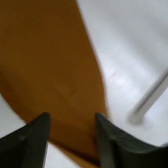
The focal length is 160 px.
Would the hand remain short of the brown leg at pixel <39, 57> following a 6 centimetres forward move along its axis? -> yes
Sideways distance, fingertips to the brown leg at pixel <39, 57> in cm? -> left: 5.6 centimetres
